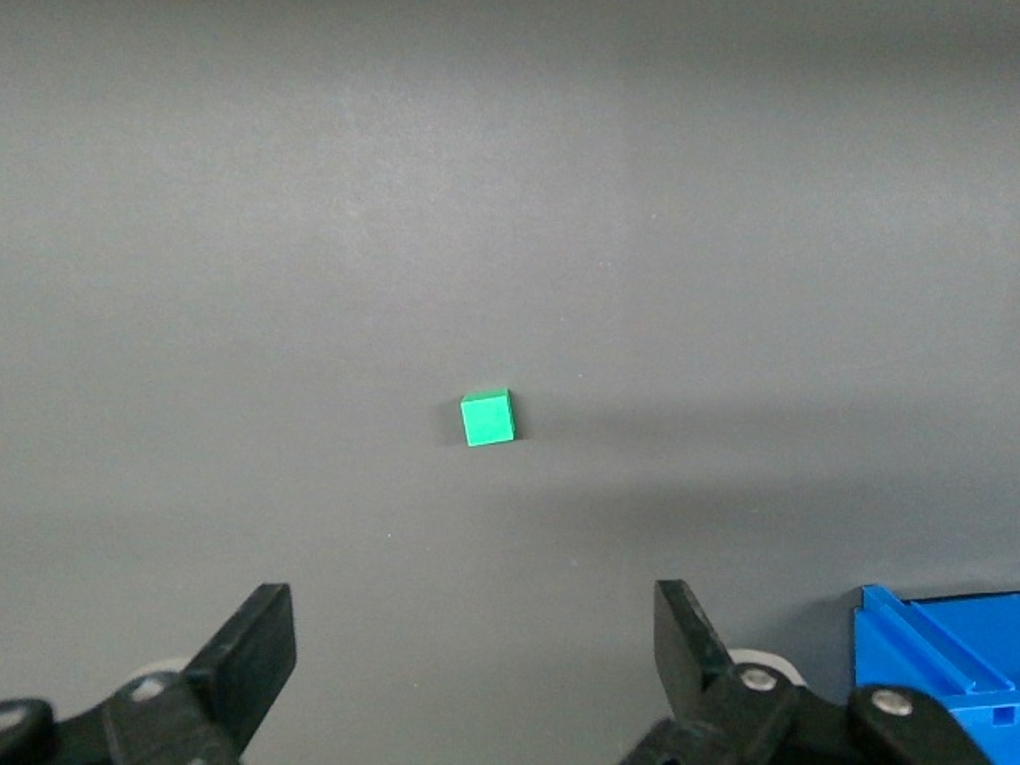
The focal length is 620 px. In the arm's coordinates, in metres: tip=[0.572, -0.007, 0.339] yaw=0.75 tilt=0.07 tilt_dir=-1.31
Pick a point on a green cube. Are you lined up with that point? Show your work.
Green cube: at (486, 413)
Where the gripper would land: (516, 403)
Gap right in the image ≈ -0.022 m
Gap up in the image ≈ -0.004 m
Image right, in the arm's axes = (cos(yaw), sin(yaw)) = (cos(0.75), sin(0.75)) = (0.732, 0.682)
Image up, in the arm's axes = (-sin(yaw), cos(yaw)) = (-0.682, 0.732)
Move = gap right × image right + gap up × image up = -0.022 × (0.732, 0.682) + (-0.004) × (-0.682, 0.732) = (-0.013, -0.018) m
Target = tip + move = (0.572, -0.007) + (-0.013, -0.018) = (0.559, -0.025) m
Length of the move = √((-0.013)² + (-0.018)²) = 0.022 m
Lined up (within 0.02 m)? 0.022 ≥ 0.02, so no
